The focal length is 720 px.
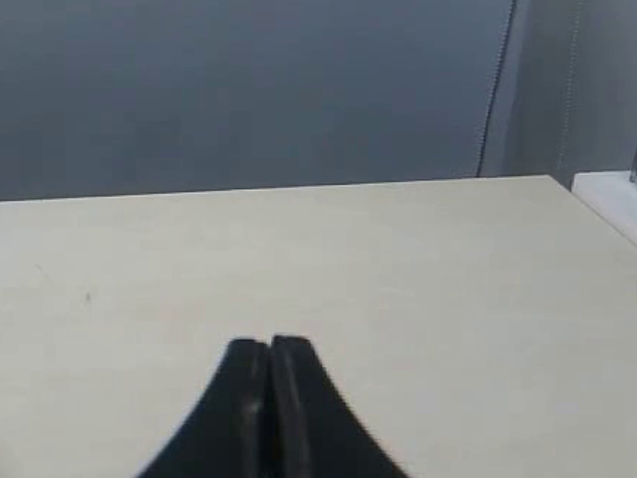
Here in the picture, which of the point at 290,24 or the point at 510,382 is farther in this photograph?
the point at 290,24

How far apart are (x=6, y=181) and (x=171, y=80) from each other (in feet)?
0.838

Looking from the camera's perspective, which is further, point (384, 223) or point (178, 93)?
point (178, 93)

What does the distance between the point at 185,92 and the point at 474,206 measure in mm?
429

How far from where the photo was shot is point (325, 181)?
1.025m

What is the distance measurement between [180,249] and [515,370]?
0.275m

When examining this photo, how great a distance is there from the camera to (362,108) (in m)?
0.985

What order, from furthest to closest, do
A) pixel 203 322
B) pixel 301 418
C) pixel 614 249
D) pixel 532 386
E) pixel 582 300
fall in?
pixel 614 249 → pixel 582 300 → pixel 203 322 → pixel 532 386 → pixel 301 418

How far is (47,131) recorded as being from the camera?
902 millimetres

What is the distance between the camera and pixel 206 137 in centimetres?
95.3

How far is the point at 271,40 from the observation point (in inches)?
35.84

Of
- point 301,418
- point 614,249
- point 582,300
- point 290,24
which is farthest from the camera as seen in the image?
point 290,24

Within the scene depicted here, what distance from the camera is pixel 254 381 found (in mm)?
99

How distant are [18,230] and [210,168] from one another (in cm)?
40.1

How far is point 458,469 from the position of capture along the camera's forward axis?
394 mm

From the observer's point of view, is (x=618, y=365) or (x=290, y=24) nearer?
(x=618, y=365)

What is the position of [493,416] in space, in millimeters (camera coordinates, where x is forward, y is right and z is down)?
(430, 100, 101)

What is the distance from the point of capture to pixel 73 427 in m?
0.405

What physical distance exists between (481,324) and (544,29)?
2.059ft

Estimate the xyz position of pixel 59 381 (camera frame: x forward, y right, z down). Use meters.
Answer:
(0.438, -0.159, 0.087)

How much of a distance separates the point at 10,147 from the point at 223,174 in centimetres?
27.9

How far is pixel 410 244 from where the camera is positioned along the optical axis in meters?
0.607

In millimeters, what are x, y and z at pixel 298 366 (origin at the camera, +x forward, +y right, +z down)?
(105, -3, 18)
